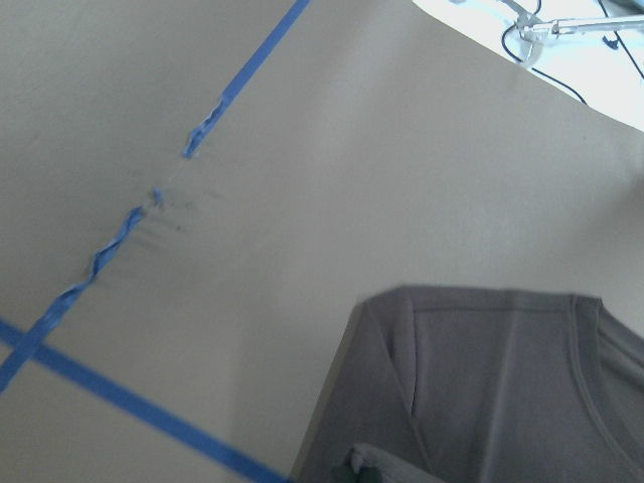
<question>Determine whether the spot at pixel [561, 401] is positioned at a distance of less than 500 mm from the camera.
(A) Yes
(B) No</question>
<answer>(A) Yes</answer>
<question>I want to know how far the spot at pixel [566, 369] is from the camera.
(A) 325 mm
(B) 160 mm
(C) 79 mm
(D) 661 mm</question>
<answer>(A) 325 mm</answer>
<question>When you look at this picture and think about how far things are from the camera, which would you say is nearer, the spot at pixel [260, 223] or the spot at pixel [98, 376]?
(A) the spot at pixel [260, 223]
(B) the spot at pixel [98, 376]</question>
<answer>(B) the spot at pixel [98, 376]</answer>
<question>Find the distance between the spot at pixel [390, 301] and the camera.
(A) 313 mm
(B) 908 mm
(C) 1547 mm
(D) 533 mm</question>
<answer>(A) 313 mm</answer>
